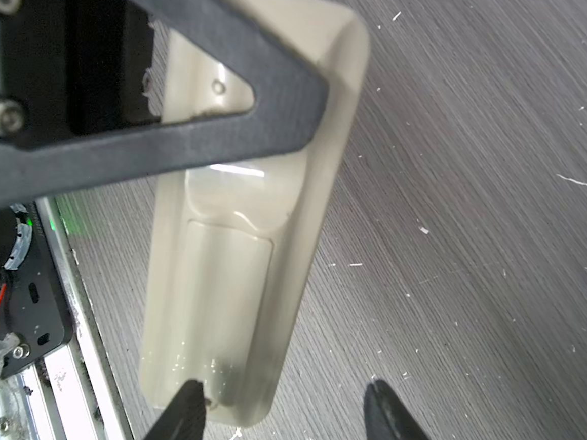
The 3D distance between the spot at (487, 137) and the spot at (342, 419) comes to 22.7cm.
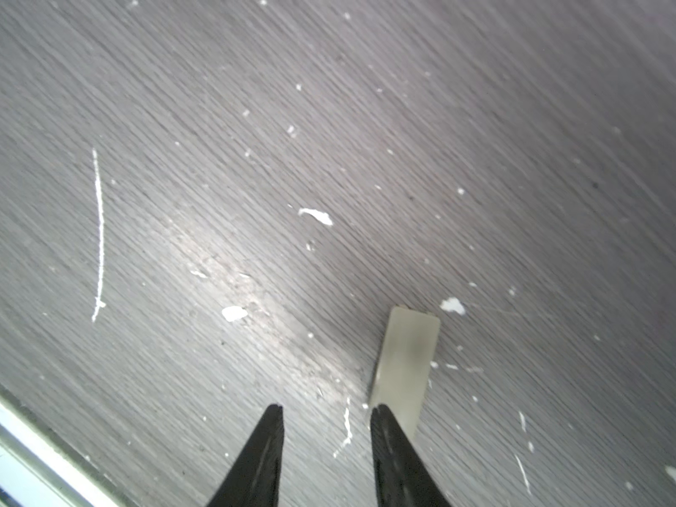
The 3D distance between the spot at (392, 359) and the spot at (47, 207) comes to 18.3cm.
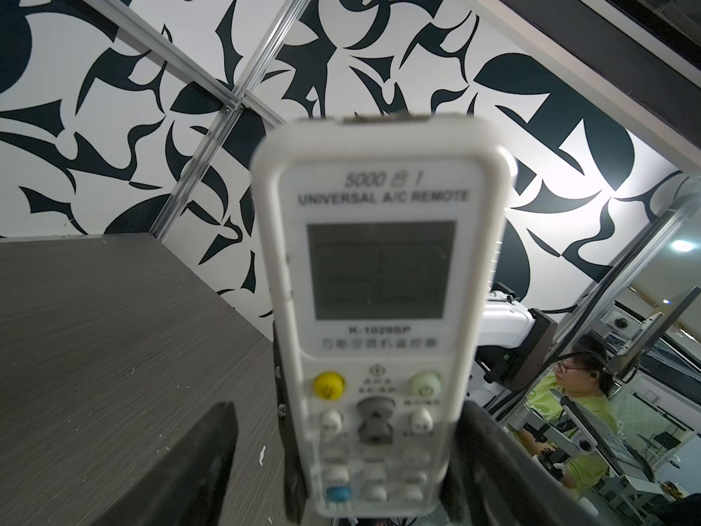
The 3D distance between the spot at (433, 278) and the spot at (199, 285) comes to 81.5cm.
